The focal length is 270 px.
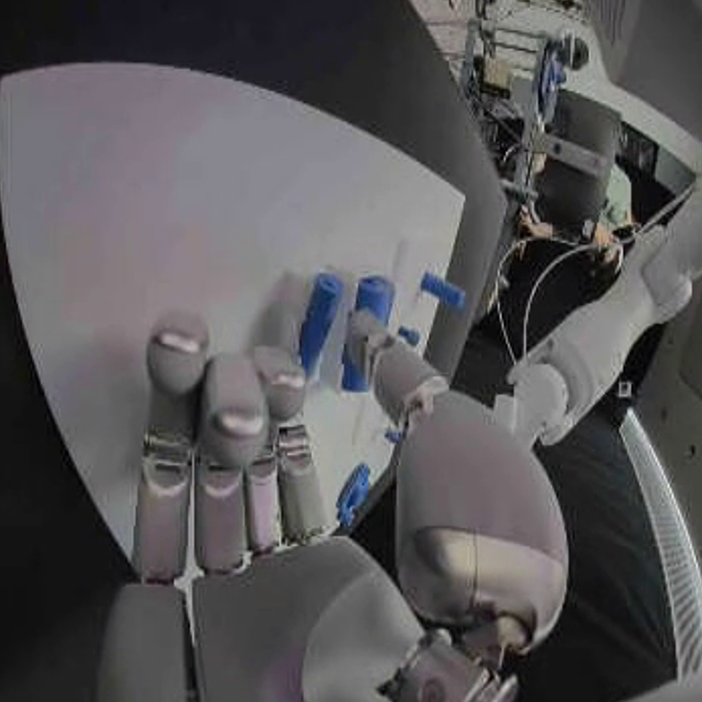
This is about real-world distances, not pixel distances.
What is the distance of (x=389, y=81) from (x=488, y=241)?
0.473 metres

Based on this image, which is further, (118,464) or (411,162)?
(411,162)

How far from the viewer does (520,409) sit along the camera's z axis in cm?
34.6

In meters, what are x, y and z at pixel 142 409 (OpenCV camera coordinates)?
(-0.093, 0.019, 0.098)

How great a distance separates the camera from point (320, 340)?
159 millimetres

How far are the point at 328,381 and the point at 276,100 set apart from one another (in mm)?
154

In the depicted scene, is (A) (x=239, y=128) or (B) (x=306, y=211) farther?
(B) (x=306, y=211)

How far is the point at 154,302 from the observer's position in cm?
8.9

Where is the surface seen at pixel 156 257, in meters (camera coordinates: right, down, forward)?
(-0.072, -0.030, 0.085)

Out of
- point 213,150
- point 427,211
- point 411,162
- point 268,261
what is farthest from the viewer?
point 427,211

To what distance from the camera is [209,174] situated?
0.090m

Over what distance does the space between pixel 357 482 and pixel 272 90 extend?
32.8cm

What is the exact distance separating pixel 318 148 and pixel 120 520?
0.614 feet

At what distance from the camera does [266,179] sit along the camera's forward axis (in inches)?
4.38

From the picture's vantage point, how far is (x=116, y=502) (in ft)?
0.307

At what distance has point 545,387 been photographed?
329mm

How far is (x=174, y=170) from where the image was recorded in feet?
0.260

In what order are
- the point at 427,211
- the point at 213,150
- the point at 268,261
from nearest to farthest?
the point at 213,150 → the point at 268,261 → the point at 427,211

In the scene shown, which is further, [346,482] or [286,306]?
[346,482]

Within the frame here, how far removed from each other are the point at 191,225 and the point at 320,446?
0.601 ft

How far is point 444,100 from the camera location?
0.676 ft

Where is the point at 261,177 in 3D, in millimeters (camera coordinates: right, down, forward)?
(-39, -63, 110)

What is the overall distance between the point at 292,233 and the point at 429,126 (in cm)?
16.0
